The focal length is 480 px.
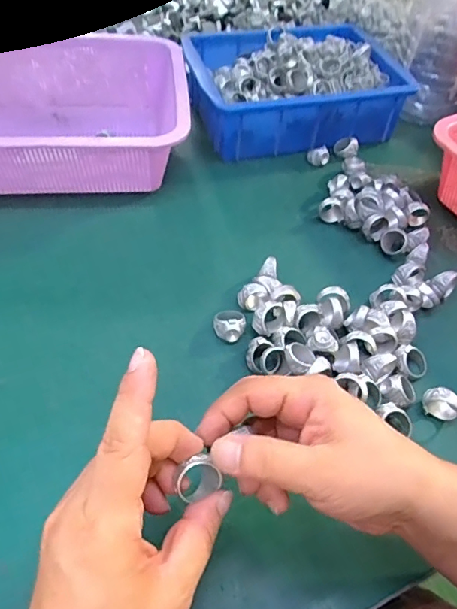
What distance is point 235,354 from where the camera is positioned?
380 mm

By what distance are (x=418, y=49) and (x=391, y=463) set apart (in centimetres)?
57.3

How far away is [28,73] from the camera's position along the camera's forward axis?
58.5 cm

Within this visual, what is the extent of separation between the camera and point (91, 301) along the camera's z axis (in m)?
0.413

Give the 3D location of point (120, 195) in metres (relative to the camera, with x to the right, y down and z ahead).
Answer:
(-0.111, -0.112, 0.493)

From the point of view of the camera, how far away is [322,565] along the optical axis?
0.296 meters

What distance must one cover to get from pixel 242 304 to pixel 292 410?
16.5 cm

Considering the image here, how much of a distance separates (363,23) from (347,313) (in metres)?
0.430

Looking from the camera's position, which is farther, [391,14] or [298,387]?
[391,14]

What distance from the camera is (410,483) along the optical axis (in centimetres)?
22.5

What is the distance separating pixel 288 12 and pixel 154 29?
0.643 feet

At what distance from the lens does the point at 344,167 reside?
526mm

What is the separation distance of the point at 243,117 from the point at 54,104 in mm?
247

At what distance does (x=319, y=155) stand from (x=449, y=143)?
0.465 ft

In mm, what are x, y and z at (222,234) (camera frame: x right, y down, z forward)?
(-6, -70, 476)

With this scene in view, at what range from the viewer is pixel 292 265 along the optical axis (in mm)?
451

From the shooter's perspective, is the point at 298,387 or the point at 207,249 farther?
the point at 207,249

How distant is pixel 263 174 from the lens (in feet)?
1.750

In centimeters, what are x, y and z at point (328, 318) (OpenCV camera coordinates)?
(8.0, 1.1, 38.6)

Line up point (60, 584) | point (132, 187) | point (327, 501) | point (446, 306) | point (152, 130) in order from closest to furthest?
1. point (60, 584)
2. point (327, 501)
3. point (446, 306)
4. point (132, 187)
5. point (152, 130)

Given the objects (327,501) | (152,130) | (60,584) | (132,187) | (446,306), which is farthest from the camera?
(152,130)

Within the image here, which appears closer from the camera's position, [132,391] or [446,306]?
[132,391]

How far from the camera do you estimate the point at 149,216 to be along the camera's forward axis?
47.7 cm
